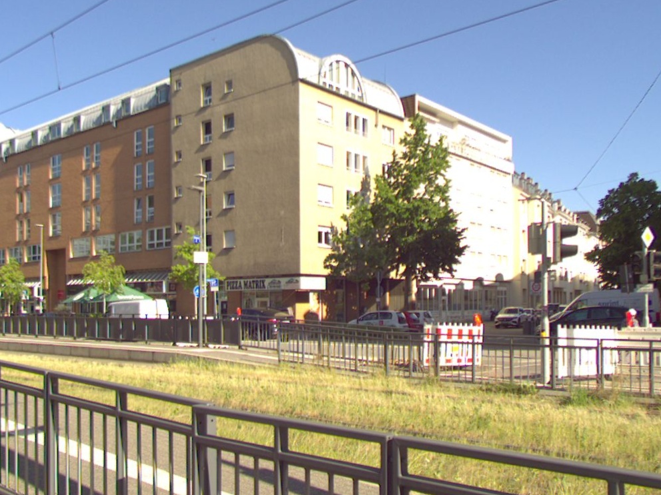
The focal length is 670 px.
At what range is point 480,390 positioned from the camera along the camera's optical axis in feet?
38.1

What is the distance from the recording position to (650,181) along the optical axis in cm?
5654

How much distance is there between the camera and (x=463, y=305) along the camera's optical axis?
210 ft

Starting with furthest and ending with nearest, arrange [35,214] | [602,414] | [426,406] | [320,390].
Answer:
[35,214]
[320,390]
[426,406]
[602,414]

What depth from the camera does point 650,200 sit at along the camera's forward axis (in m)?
56.1

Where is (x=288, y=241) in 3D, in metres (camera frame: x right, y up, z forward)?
(-2.81, 0.37, 43.55)

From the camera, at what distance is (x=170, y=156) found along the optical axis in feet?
168

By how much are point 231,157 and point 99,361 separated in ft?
100

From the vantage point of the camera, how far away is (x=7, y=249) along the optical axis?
224 feet

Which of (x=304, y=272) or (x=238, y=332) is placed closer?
(x=238, y=332)

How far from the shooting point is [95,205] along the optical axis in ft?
192

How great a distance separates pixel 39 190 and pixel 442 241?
1661 inches

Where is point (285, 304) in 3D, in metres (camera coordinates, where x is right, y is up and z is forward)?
(-3.11, -3.74, 45.01)

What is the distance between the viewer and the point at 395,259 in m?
44.0

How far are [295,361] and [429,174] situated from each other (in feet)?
106

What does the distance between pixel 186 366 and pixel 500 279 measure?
5830 centimetres

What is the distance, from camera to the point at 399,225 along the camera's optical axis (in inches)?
1804

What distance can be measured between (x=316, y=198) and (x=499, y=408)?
1401 inches

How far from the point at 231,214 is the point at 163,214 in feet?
28.3

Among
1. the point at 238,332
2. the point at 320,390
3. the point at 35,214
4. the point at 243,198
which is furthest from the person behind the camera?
the point at 35,214

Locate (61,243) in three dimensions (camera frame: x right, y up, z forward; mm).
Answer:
(-25582, 426, 61695)

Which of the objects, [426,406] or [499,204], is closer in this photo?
[426,406]

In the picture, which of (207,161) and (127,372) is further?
(207,161)
